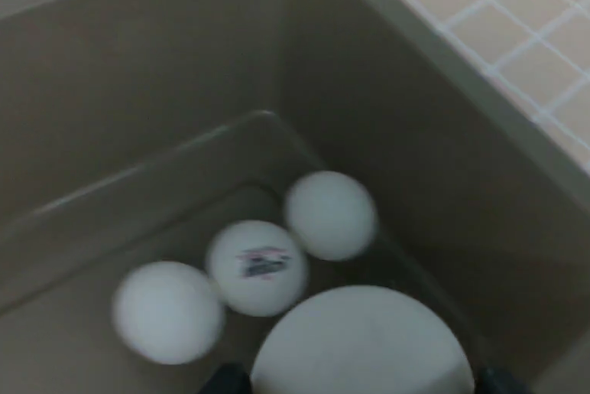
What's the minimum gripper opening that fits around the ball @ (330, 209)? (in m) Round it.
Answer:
0.04 meters
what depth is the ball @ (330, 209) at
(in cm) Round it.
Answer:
30 centimeters
